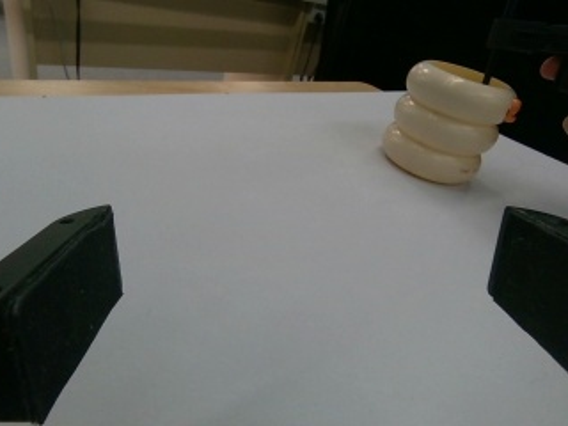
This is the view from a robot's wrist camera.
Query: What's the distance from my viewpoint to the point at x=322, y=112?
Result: 19.1 inches
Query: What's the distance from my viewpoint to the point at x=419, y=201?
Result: 13.7 inches
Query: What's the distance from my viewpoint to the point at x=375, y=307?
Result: 8.8 inches
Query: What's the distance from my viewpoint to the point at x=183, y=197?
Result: 10.3 inches
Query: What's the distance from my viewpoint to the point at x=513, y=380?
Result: 8.1 inches
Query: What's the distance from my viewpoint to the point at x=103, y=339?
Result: 6.3 inches
